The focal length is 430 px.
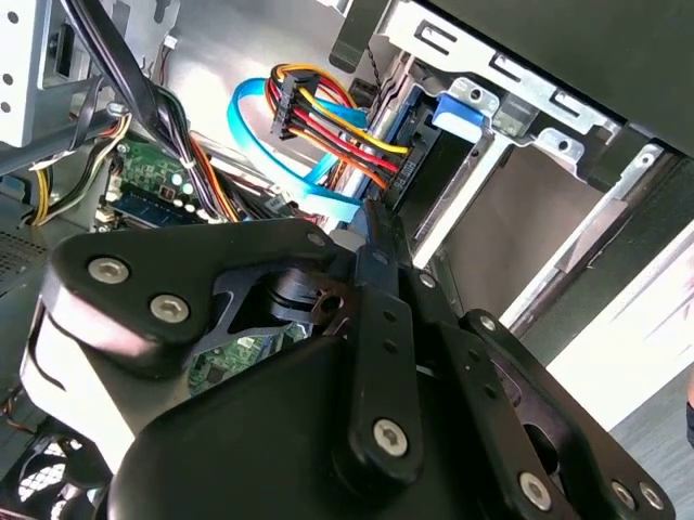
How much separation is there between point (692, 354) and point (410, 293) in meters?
0.40

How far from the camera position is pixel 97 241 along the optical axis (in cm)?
7.9

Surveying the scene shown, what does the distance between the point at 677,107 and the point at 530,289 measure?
0.244 ft

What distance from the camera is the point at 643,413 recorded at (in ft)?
5.04

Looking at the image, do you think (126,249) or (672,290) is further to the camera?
(672,290)

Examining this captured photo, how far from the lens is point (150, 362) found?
69 millimetres

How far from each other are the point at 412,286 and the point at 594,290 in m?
0.08

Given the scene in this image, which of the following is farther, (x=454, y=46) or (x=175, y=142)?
(x=175, y=142)

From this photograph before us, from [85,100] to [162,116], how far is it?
4.0 cm

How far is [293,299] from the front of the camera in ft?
0.36

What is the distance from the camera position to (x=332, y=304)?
4.30 inches

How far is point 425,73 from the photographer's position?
154 millimetres

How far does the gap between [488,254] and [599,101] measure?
0.455 ft

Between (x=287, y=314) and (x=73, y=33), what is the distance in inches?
11.07

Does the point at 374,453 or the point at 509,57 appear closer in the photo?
the point at 374,453

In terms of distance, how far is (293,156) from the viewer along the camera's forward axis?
315 mm

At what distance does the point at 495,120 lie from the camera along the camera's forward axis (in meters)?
0.15

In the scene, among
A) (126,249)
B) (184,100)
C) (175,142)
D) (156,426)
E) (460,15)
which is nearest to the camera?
(156,426)

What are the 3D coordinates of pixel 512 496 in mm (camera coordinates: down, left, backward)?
(35, -24, -62)

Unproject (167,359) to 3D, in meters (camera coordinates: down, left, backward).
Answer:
(0.017, 0.029, -0.070)

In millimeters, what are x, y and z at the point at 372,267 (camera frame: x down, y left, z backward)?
(3, -7, -115)

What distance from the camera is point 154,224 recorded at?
0.979 ft

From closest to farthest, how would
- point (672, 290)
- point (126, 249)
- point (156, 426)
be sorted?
point (156, 426), point (126, 249), point (672, 290)
